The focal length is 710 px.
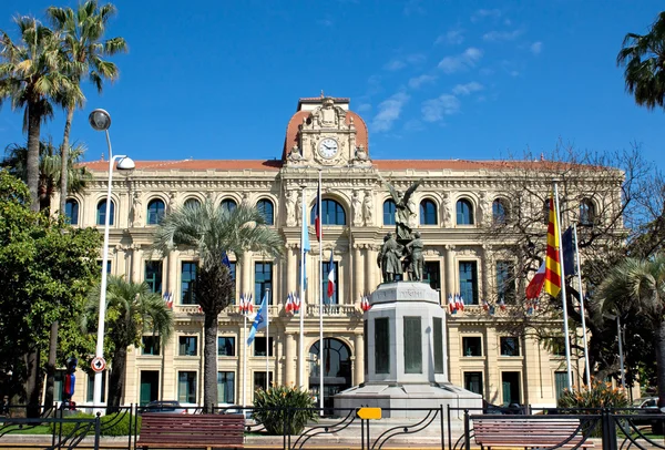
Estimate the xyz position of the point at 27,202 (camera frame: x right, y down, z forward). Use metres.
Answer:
(-12.51, -0.93, 29.05)

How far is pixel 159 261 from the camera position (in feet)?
169

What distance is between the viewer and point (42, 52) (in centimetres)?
3081

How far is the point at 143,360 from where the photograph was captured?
49.4 metres

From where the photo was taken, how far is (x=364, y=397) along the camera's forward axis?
20.0 m

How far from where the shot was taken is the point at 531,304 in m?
35.7

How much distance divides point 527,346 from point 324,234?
16254mm

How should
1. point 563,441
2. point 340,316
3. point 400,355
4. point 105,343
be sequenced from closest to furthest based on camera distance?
point 563,441
point 400,355
point 105,343
point 340,316

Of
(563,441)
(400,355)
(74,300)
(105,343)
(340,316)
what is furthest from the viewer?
(340,316)

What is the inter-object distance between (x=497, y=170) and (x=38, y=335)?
34.6 meters

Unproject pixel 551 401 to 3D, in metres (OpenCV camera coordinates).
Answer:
(15.01, 12.12, 48.62)

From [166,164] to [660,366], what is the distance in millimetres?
41504

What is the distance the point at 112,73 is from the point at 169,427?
24.4 meters

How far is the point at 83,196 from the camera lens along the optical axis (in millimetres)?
51344

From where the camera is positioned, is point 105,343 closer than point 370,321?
No

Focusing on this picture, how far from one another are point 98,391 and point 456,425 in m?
11.2

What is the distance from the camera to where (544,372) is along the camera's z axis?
49.3 metres

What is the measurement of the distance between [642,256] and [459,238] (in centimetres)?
1966

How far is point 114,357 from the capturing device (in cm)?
3453

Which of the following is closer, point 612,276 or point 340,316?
point 612,276

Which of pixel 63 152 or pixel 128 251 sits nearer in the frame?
pixel 63 152

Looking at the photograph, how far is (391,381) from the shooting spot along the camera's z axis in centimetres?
2091

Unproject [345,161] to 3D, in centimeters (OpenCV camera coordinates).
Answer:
(92, -462, 5141)
